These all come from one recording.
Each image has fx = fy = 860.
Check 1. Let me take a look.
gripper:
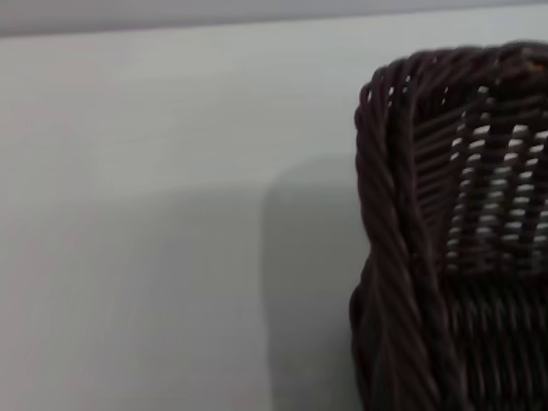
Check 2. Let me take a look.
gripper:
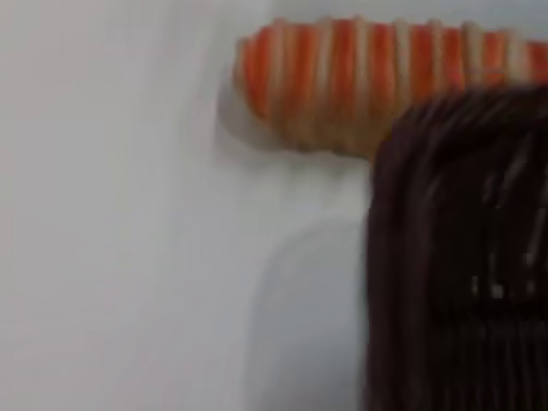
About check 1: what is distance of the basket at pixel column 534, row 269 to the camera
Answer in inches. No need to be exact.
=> 16 inches
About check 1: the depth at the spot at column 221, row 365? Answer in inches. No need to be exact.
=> 15 inches
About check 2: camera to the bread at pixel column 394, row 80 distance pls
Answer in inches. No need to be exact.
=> 16 inches
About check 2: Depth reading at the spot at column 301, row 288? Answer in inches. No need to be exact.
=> 15 inches
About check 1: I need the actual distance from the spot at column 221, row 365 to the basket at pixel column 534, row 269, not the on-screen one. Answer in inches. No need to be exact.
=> 6 inches
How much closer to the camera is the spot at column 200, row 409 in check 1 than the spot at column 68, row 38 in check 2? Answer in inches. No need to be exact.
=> 5 inches
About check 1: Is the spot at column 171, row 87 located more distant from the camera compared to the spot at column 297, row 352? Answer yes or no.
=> yes
